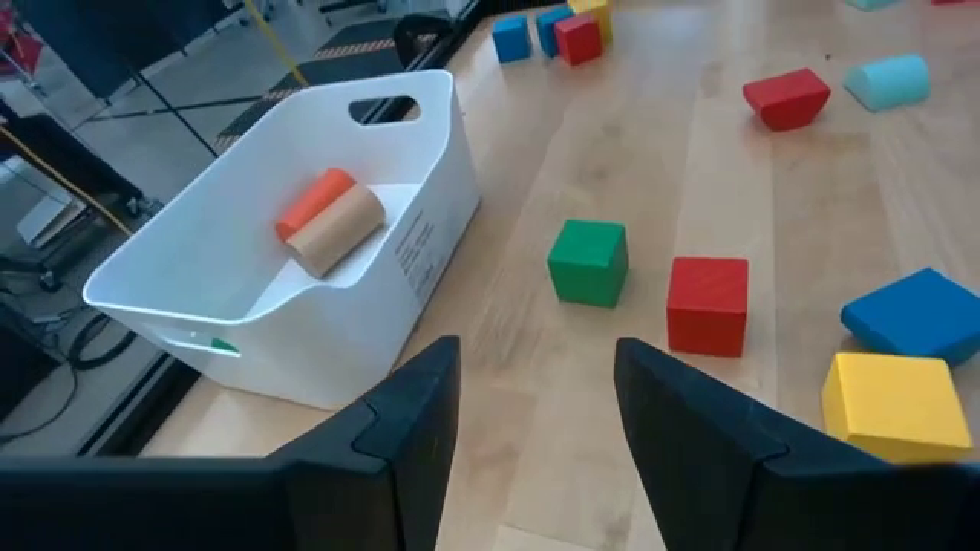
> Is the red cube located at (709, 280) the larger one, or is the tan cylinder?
The tan cylinder.
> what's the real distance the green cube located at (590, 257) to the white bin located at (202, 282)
22.4 centimetres.
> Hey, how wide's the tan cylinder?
2.9 centimetres.
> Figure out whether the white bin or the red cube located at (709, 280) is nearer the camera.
The red cube.
